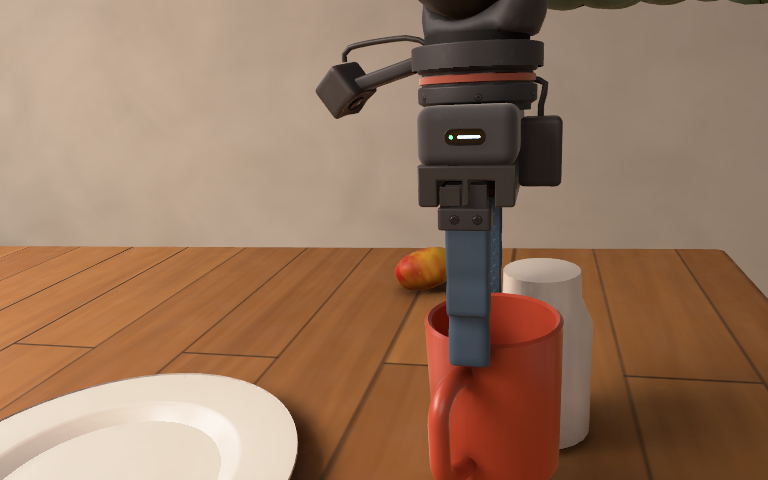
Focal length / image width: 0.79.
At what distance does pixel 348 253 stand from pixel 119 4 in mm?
1829

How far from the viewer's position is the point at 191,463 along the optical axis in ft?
1.494

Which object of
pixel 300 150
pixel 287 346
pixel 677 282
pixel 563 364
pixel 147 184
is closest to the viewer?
pixel 563 364

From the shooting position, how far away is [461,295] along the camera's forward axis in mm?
305

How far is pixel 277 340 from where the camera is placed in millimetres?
664

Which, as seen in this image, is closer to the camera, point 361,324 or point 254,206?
point 361,324

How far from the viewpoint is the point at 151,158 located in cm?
241.3

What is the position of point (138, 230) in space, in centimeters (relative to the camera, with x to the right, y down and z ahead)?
(-101.1, -3.9, 252.5)

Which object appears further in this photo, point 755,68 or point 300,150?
point 300,150

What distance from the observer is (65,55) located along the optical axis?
2374 millimetres

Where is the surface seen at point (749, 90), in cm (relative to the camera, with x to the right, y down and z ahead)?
(110.2, -45.1, 184.8)

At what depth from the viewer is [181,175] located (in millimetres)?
2402

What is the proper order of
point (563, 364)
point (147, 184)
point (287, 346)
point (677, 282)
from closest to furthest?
point (563, 364)
point (287, 346)
point (677, 282)
point (147, 184)

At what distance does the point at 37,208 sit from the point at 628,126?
236.5 cm

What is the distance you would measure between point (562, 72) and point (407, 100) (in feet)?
1.687

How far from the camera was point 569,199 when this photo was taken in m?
2.069

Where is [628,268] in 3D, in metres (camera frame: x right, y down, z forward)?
(0.319, 0.037, 0.801)

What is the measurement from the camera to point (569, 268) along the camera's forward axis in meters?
0.438

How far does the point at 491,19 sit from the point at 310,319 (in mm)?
479

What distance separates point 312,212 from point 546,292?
1939 millimetres

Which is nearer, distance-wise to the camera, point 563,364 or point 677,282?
point 563,364

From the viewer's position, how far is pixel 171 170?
240.7 centimetres

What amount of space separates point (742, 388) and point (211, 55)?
6.920ft
